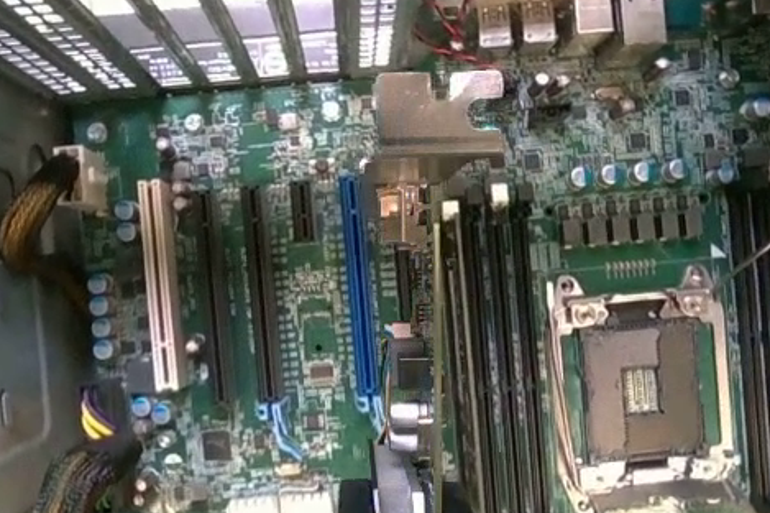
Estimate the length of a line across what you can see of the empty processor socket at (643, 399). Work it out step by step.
True size ≈ 8.1 cm
Endpoints: (636, 292), (650, 486)
Apparent size = √((650 − 636)² + (486 − 292)²) = 195 px
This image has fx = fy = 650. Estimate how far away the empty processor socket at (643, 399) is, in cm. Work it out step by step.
Distance = focal length × true size / apparent size = 650 × 8.1 / 195 = 27.0 cm
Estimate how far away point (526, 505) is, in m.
0.27
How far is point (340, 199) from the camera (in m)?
0.27
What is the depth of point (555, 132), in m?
0.27
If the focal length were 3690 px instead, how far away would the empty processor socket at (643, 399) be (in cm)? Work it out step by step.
Distance = focal length × true size / apparent size = 3690 × 8.1 / 195 = 153.3 cm
